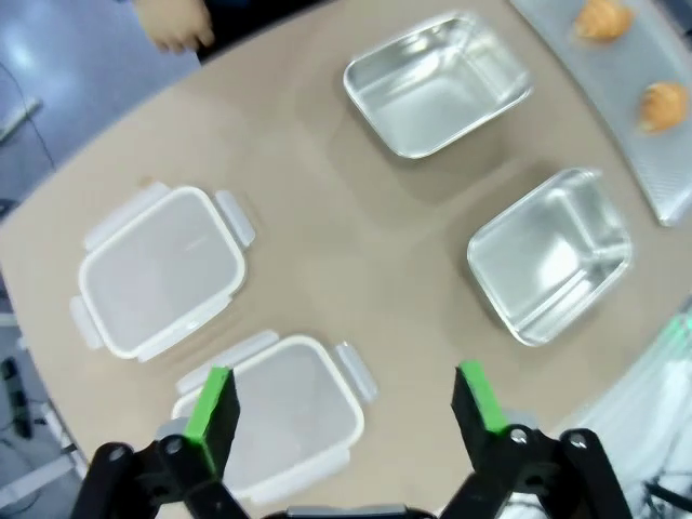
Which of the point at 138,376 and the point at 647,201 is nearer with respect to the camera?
the point at 138,376

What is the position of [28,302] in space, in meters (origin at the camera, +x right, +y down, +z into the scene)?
(-0.403, 0.047, 0.380)

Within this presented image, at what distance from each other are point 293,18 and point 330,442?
19.64 inches

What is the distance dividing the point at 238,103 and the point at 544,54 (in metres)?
0.41

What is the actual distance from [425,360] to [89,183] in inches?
17.32

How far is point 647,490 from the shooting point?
1.703ft

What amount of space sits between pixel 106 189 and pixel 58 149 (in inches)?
53.24

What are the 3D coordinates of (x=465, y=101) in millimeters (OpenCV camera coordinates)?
(141, -194, 421)

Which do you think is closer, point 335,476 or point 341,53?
point 335,476

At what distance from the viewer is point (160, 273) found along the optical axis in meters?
0.38

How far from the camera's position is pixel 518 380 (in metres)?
0.40

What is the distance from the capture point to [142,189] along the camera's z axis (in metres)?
0.40

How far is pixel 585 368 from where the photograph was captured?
400 millimetres

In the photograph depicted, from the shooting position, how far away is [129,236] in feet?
1.26

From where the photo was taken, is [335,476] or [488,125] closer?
[335,476]

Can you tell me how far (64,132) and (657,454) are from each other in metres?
2.19

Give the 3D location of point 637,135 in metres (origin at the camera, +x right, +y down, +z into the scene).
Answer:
(0.416, -0.185, 0.427)

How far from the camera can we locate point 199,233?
0.39m

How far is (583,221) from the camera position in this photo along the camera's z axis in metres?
0.40

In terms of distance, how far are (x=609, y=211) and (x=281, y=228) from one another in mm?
358

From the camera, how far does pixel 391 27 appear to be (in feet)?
1.39
